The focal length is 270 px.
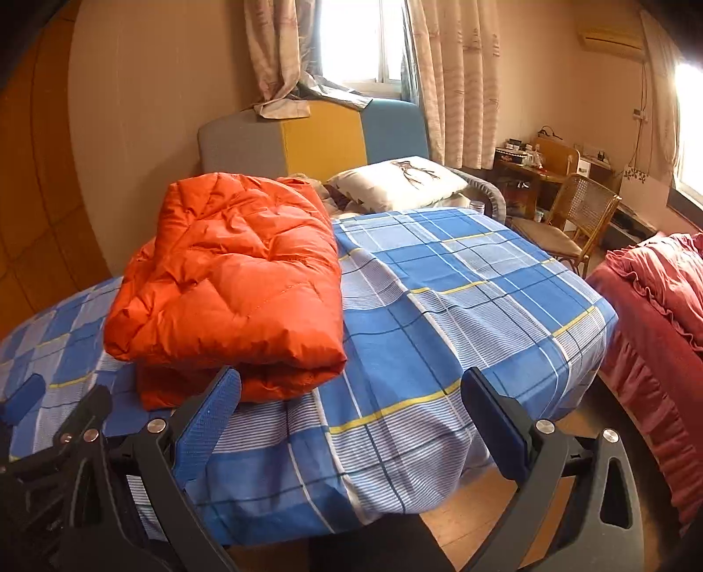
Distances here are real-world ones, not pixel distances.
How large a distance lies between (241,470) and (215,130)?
1250 mm

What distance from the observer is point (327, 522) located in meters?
0.185

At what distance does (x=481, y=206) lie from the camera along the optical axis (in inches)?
37.45

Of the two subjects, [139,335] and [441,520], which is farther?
[441,520]

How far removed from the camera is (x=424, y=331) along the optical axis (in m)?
0.353

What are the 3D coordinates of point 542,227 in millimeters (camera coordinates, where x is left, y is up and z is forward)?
(-985, 352, 1125)

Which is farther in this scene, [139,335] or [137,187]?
[137,187]

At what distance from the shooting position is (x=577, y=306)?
1.226 feet

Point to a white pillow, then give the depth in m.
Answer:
(395, 183), 0.911 m

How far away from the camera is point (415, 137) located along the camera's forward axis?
122.8 centimetres

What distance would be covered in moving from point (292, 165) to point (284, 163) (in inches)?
1.46

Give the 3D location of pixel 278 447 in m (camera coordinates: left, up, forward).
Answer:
(0.071, -0.145, 0.225)

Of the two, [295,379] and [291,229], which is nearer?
[295,379]

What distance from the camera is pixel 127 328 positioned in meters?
0.191

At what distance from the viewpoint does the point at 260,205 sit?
33.3cm

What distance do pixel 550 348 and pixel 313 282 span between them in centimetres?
33.3

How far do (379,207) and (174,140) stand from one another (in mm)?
1190

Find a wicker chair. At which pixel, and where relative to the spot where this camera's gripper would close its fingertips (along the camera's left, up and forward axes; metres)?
(575, 220), offset (-1.208, 0.443, 0.931)

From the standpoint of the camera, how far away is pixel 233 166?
1.006 metres
